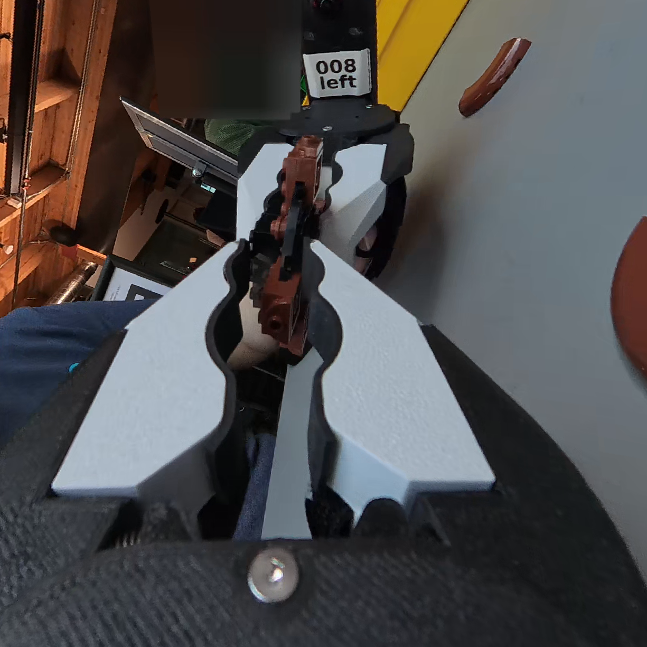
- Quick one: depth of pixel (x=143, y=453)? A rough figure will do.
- 7 cm
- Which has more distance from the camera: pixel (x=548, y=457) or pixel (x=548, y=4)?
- pixel (x=548, y=4)
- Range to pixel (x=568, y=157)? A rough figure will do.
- 19 cm
